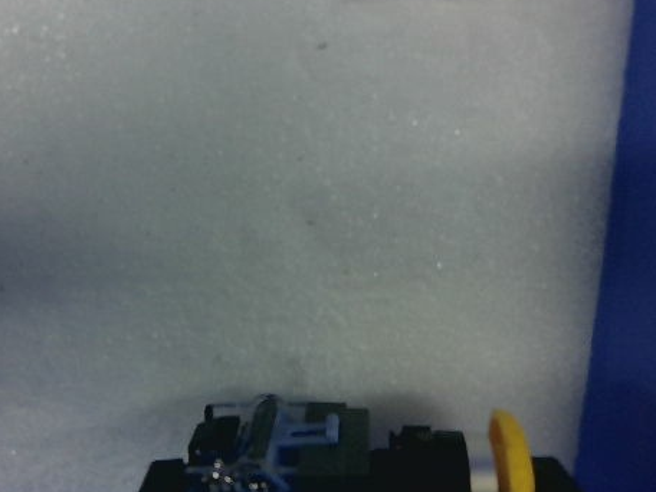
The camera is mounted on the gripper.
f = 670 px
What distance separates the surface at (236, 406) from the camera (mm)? 164 millimeters.
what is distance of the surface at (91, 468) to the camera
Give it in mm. 173 millimeters.
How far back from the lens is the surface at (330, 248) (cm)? 16.0 centimeters.
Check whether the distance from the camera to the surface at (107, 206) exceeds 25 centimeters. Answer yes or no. No.
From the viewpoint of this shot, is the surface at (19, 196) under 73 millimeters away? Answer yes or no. No.
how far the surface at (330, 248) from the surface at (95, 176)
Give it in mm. 58 millimeters.
